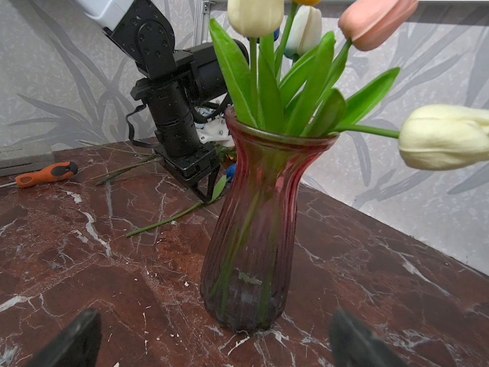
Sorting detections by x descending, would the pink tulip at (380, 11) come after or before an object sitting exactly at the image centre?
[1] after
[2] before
[2] before
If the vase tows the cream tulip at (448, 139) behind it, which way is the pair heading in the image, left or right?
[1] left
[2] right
[1] left
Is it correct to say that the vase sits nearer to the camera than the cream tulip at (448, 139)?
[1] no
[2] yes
[1] no
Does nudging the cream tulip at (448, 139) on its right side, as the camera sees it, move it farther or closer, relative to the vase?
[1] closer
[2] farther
[1] closer
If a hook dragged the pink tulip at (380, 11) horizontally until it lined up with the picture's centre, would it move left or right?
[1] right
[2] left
[2] left
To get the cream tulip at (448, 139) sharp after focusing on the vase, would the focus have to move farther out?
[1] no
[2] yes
[1] no
